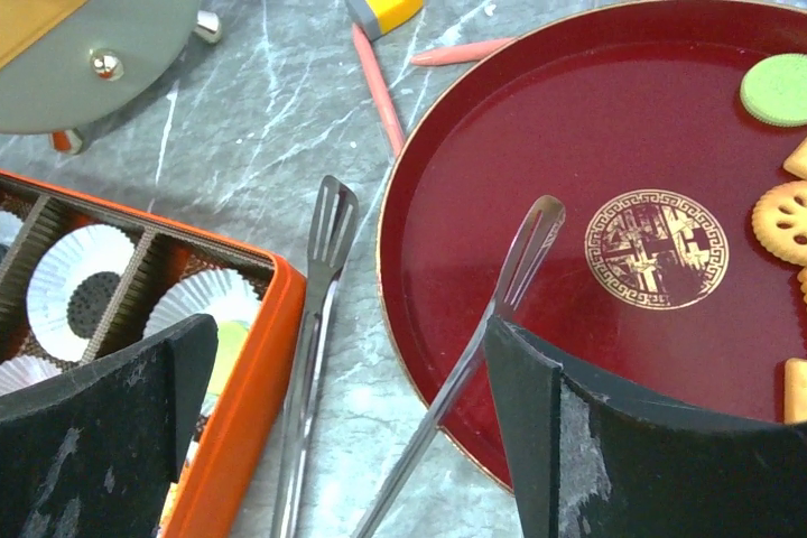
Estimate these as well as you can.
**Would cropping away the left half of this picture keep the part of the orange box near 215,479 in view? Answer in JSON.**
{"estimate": "no"}

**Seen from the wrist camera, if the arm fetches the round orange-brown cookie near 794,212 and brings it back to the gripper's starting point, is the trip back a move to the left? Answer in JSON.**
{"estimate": "yes"}

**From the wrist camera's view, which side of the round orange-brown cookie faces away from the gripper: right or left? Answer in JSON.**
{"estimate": "right"}

